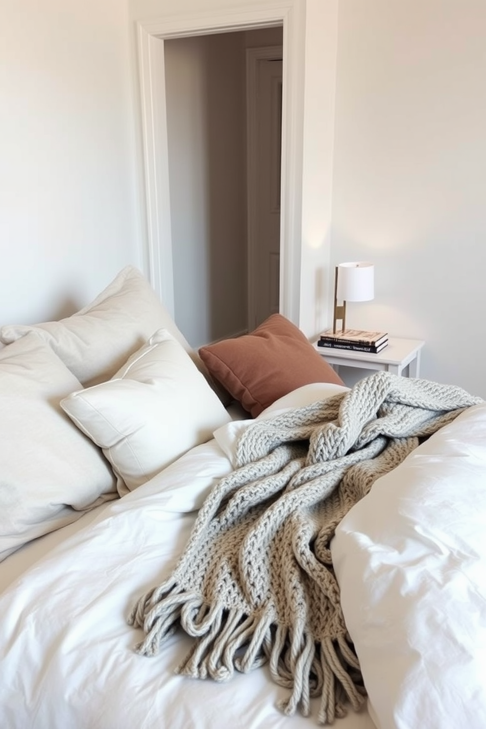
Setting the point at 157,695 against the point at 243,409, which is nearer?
the point at 157,695

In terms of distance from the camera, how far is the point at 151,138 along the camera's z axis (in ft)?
10.3

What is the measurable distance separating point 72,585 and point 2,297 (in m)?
1.59

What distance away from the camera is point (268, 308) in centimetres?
486

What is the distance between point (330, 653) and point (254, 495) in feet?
1.29

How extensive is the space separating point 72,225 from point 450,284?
5.67ft

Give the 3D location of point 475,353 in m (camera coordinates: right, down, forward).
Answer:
(1.09, -0.05, 3.04)

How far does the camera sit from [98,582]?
115cm

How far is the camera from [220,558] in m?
1.19

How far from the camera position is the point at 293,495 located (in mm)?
1286

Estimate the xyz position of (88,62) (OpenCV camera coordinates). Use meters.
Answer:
(-0.66, -1.30, 2.79)

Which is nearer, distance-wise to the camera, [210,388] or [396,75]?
[210,388]

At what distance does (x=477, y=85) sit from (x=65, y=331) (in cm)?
209

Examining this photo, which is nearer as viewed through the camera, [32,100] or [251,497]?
[251,497]

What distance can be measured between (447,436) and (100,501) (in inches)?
32.1

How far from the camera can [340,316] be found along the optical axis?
10.0 ft

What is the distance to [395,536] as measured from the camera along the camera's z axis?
1026mm

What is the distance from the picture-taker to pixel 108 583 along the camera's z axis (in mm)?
1146

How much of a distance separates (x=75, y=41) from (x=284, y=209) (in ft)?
3.68

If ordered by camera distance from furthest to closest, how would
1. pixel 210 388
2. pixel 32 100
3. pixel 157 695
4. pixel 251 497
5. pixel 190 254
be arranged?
pixel 190 254, pixel 32 100, pixel 210 388, pixel 251 497, pixel 157 695

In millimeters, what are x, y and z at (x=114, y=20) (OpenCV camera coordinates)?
(-583, -1566, 2957)

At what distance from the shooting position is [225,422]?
1774mm

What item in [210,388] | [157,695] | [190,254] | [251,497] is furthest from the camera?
[190,254]
